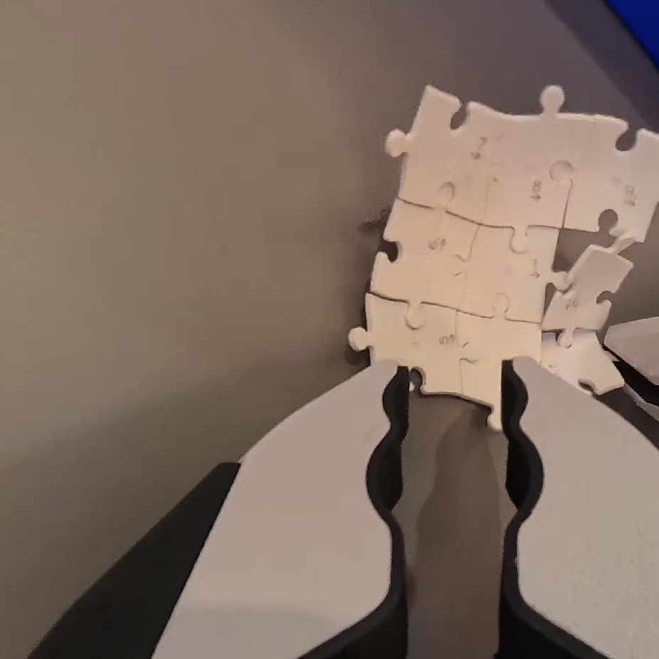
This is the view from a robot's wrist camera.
the surface at (x=159, y=294) depth value: 136 mm
the surface at (x=185, y=26) camera depth: 154 mm
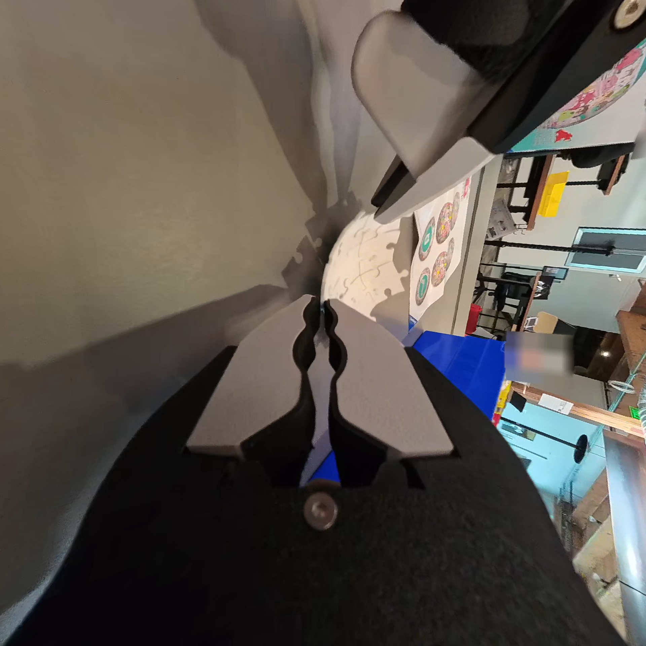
the surface at (x=438, y=307) depth value: 414 mm
the surface at (x=495, y=234) camera depth: 2060 mm
